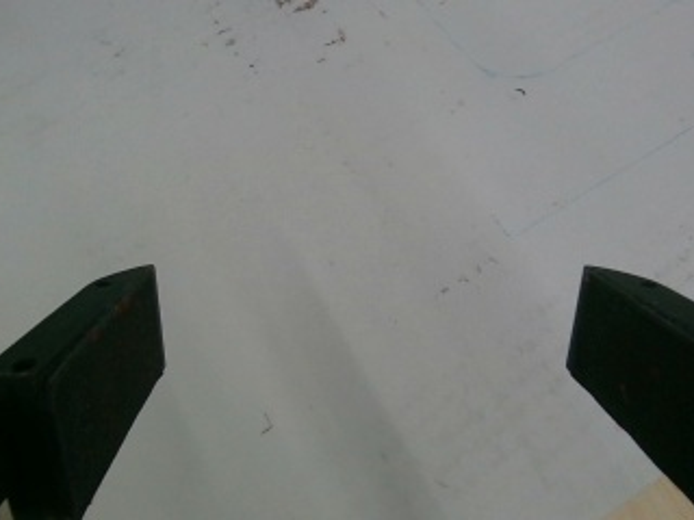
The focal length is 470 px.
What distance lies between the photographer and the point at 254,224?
24.5cm

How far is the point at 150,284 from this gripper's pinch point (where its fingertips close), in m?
0.047

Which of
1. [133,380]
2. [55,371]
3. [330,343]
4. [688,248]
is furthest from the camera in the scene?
[688,248]

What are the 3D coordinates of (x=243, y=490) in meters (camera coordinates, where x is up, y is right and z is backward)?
(-0.100, -0.045, -0.202)

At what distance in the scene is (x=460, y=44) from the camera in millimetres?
289

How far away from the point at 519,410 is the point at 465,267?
7.1cm

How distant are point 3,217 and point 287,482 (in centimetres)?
20.2

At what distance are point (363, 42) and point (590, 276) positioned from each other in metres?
0.240

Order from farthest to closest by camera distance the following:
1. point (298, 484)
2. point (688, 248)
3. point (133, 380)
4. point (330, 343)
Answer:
point (688, 248), point (330, 343), point (298, 484), point (133, 380)

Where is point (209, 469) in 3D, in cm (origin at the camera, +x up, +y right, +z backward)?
(-9.3, -6.1, -20.5)

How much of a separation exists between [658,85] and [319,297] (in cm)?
23.4

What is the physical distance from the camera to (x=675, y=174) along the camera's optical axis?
10.33 inches

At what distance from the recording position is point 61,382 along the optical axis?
6.1 cm

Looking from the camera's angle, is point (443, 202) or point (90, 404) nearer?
point (90, 404)

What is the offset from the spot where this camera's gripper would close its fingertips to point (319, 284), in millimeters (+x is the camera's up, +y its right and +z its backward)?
(-6, -16, -122)

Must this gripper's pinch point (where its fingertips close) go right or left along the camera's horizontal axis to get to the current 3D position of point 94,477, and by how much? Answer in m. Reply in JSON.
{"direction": "left", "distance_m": 0.041}

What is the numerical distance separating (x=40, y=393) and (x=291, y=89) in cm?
24.5

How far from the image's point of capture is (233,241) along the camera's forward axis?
24.1 centimetres

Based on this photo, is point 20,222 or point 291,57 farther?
point 291,57

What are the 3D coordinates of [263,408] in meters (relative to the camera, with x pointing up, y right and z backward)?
(-0.068, -0.038, -0.214)

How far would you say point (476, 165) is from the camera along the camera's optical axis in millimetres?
260

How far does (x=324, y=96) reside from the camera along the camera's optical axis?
27.3 cm

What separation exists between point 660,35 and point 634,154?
0.090m

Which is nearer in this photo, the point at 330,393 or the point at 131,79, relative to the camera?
the point at 330,393

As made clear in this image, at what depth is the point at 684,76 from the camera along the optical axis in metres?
0.285

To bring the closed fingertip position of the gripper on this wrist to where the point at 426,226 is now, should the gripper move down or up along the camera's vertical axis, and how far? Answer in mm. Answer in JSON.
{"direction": "up", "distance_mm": 24}

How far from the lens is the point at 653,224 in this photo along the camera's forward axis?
252mm
